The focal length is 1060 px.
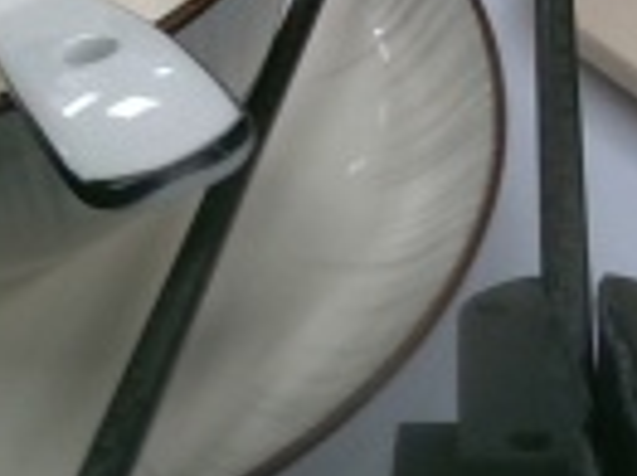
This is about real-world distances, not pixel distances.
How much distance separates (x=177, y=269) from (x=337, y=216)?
0.159 feet

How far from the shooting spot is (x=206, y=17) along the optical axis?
0.134 metres

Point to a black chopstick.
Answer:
(547,31)

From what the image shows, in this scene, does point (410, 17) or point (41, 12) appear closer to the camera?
point (41, 12)

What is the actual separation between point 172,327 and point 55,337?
41 millimetres

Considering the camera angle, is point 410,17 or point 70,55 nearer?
point 70,55

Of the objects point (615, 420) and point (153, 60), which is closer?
point (615, 420)

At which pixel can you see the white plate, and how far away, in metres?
(367, 206), 0.193 metres

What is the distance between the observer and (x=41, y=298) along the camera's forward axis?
0.608ft

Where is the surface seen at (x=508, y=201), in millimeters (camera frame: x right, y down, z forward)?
(38, -7, 209)

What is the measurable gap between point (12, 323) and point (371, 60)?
3.20 inches

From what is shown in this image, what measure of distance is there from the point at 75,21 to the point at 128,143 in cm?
2.5

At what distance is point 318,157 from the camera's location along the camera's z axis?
0.664 feet

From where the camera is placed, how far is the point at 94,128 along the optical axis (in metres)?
0.103

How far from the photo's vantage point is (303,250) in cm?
19.1

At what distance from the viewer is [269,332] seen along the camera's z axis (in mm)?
181

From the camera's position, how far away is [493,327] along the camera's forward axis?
100mm

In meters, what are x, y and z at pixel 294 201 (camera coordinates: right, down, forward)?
(-0.004, -0.007, 0.198)

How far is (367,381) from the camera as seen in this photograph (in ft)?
0.487

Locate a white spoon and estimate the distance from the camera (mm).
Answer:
[12,21], 125 mm
